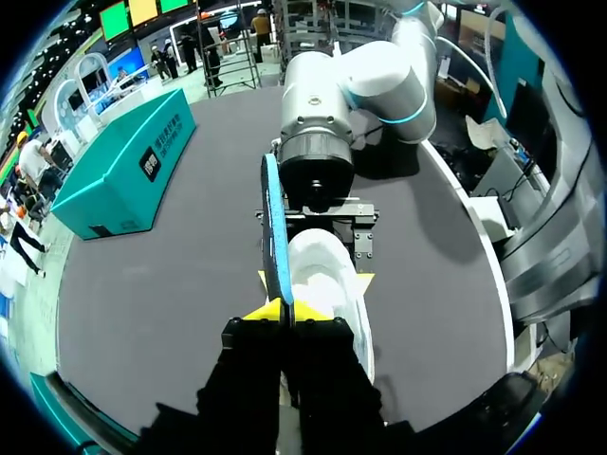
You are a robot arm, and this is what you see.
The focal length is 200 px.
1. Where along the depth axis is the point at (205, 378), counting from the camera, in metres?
0.179m
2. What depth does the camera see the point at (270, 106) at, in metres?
0.521m
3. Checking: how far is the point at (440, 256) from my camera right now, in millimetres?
253mm
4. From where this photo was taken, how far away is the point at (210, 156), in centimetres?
39.7cm
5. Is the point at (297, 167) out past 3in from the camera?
Yes
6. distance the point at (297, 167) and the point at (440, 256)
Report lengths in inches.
10.3in
